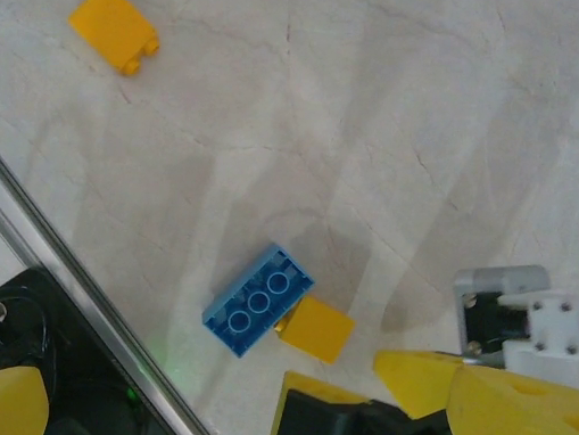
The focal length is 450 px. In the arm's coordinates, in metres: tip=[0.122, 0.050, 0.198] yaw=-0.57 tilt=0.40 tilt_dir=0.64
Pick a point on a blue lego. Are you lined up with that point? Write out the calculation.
Blue lego: pixel (259, 300)
Going straight down, the gripper lands at: (201, 254)
Offset right in the picture ~ 0.033 m
Offset up in the picture ~ -0.025 m
Picture right, in the arm's axes = (cos(yaw), sin(yaw)) = (cos(-0.57), sin(-0.57)) = (0.842, -0.540)
Picture up, in the arm's axes = (-sin(yaw), cos(yaw)) = (0.540, 0.842)
Move = offset right * picture right + offset up * picture up = 0.033 * (0.842, -0.540) + (-0.025) * (0.540, 0.842) = (0.014, -0.039) m
New position = tip + move = (0.122, 0.050) + (0.014, -0.039) = (0.136, 0.011) m
Length of the move = sqrt(0.014**2 + (-0.039)**2) = 0.041 m
Lined up (within 0.02 m)? 0.041 >= 0.02, so no
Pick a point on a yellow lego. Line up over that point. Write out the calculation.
Yellow lego: pixel (316, 328)
Going straight down, the gripper lands at: (201, 254)
Offset right in the picture ~ 0.069 m
Offset up in the picture ~ -0.045 m
Picture right, in the arm's axes = (cos(yaw), sin(yaw)) = (cos(-0.57), sin(-0.57)) = (0.842, -0.540)
Picture up, in the arm's axes = (-sin(yaw), cos(yaw)) = (0.540, 0.842)
Move = offset right * picture right + offset up * picture up = 0.069 * (0.842, -0.540) + (-0.045) * (0.540, 0.842) = (0.034, -0.075) m
New position = tip + move = (0.122, 0.050) + (0.034, -0.075) = (0.156, -0.025) m
Length of the move = sqrt(0.034**2 + (-0.075)**2) = 0.082 m
Lined up already (within 0.02 m)? 0.082 >= 0.02, so no
